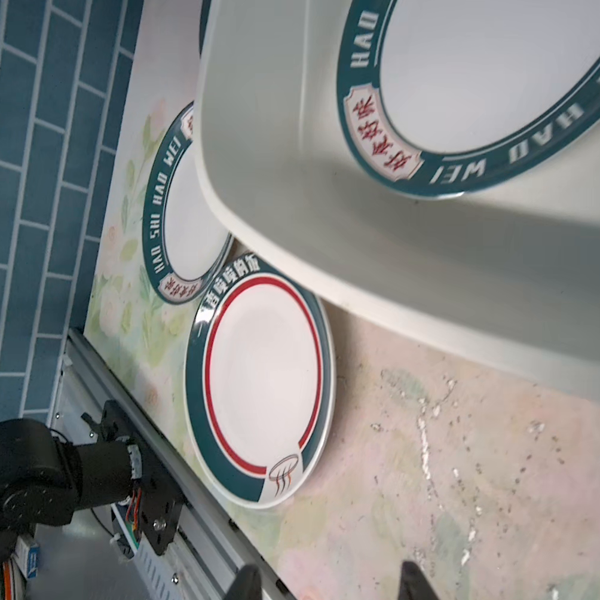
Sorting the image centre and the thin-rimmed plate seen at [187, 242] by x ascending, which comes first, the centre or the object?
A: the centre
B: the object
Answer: B
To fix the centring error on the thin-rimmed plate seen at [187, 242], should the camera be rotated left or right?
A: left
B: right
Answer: A
